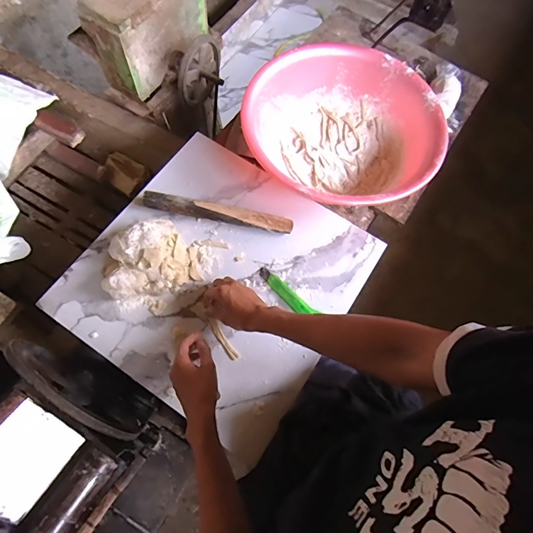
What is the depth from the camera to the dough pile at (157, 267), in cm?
67.5
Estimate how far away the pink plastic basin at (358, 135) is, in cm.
78.4
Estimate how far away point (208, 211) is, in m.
0.712
